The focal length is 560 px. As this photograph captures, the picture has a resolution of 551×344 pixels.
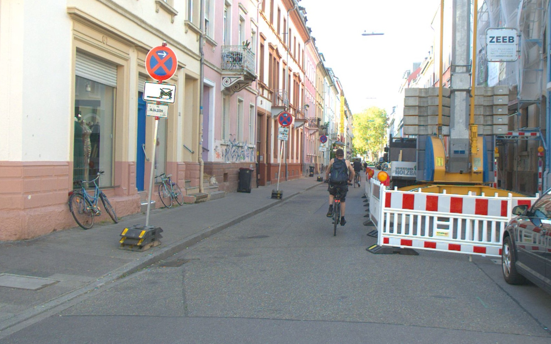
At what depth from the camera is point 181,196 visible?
56.4 feet

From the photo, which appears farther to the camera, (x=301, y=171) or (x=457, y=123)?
(x=301, y=171)

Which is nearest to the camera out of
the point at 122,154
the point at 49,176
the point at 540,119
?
the point at 49,176

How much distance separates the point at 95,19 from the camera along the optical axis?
1151 centimetres

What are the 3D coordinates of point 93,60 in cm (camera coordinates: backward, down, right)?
(-1231, -229, -392)

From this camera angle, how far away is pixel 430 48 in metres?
58.9

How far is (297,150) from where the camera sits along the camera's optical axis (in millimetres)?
46272

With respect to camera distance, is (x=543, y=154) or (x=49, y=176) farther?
(x=543, y=154)

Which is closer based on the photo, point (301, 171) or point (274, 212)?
point (274, 212)

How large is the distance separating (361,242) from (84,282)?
5.26 meters

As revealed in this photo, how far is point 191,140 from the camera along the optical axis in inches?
754

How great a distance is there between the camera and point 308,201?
21920 mm

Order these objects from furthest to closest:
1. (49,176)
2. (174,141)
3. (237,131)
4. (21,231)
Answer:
(237,131) > (174,141) > (49,176) > (21,231)

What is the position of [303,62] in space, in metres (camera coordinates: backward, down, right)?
(-48.48, -9.02, 2.44)

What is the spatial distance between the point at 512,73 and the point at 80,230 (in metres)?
16.2

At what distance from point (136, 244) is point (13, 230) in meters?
1.97

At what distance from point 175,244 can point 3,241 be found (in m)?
2.77

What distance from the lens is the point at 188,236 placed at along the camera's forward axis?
11347 mm

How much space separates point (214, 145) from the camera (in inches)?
832

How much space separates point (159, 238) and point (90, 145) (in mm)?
4991

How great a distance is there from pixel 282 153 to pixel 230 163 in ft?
49.8

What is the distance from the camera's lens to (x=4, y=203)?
9.45m

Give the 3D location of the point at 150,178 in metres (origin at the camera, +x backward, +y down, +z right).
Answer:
(-15.27, 0.16, -3.35)
